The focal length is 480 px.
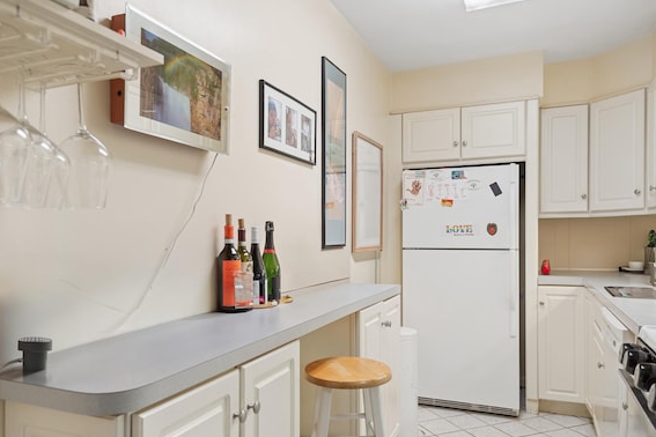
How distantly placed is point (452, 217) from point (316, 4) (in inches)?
64.8

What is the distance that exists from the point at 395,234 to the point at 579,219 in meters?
1.42

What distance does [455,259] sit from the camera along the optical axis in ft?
10.9

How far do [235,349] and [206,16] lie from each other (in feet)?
3.90

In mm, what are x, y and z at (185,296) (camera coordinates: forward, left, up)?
(1599, 469, -257)

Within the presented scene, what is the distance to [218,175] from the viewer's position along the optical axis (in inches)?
69.9

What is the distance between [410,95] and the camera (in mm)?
3726

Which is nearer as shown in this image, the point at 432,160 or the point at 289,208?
the point at 289,208

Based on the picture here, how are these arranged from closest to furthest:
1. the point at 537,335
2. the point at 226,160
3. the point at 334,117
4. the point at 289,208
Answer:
the point at 226,160 < the point at 289,208 < the point at 334,117 < the point at 537,335

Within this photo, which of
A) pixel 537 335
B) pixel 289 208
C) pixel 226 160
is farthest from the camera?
pixel 537 335

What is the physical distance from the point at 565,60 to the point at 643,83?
60 centimetres

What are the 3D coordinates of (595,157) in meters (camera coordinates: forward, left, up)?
(3.34, -1.87, 0.42)

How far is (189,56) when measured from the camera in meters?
1.57

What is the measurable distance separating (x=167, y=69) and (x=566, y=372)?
3.08 m

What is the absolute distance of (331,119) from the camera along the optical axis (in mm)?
2719

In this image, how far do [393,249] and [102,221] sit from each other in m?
2.64

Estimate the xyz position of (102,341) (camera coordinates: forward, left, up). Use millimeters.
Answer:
(1266, 587, -320)

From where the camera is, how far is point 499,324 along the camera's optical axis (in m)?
3.20

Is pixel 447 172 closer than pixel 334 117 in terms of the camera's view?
No

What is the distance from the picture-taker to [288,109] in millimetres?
2241

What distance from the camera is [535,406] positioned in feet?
10.7

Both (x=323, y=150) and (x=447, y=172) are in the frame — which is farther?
(x=447, y=172)

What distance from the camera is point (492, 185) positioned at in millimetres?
3225
